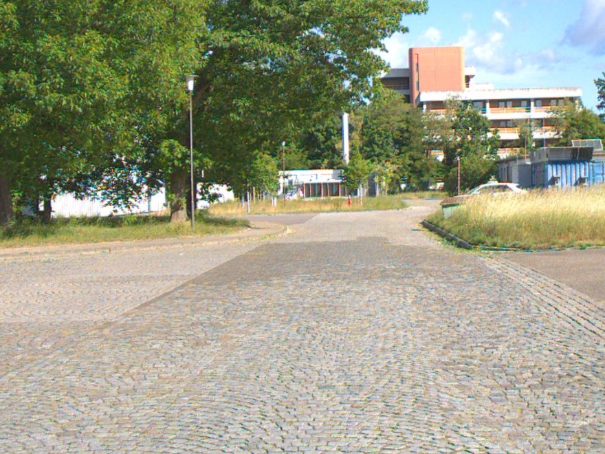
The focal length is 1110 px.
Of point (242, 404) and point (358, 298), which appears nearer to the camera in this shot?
point (242, 404)

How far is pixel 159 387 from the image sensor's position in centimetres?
900

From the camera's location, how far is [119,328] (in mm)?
12915

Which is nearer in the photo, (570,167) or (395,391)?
(395,391)

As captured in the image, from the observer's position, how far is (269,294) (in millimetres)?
16593

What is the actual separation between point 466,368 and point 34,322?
643cm

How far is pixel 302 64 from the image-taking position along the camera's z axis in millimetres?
41274

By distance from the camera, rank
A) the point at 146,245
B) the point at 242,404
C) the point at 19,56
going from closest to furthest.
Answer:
the point at 242,404
the point at 19,56
the point at 146,245

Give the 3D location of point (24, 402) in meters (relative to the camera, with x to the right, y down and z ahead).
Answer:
(-2.08, 1.25, 8.50)

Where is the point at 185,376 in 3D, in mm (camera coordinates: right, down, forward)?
(-984, 1205, 9516)

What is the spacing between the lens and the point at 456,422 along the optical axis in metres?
7.43

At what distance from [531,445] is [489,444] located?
264mm

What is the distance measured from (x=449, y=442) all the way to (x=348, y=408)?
3.75ft

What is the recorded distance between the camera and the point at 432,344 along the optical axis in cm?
1117

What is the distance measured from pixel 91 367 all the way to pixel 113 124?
21738 mm

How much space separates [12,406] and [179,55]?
84.2ft

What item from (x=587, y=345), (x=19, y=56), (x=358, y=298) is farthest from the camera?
(x=19, y=56)

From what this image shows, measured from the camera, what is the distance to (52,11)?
95.1ft

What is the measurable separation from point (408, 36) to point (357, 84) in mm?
4324

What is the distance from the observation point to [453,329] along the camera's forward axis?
1227cm

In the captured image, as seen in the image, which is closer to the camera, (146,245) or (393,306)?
(393,306)

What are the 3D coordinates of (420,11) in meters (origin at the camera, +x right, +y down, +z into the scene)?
(4.41, -7.70, 41.18)

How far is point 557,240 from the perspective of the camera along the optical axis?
26904 mm
